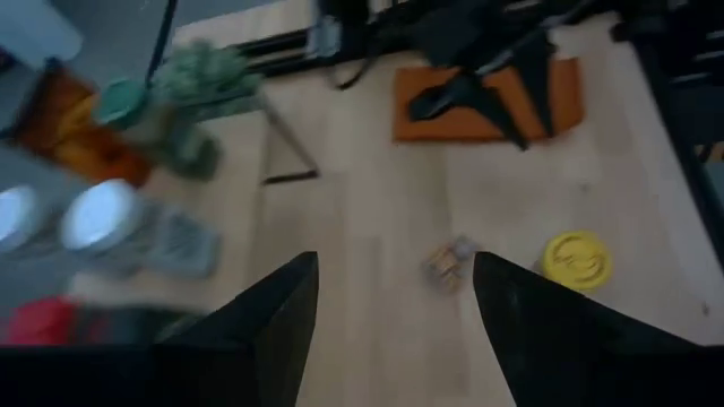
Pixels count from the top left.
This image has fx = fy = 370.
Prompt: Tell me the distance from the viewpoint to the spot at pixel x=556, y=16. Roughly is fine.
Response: Approximately 499 millimetres.

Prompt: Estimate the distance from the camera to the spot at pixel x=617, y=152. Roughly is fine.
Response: Roughly 422 millimetres from the viewpoint.

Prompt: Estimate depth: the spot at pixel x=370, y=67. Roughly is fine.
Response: The spot at pixel x=370, y=67 sits about 566 millimetres away.

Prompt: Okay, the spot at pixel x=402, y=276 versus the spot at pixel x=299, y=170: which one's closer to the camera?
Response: The spot at pixel x=402, y=276, it seems.

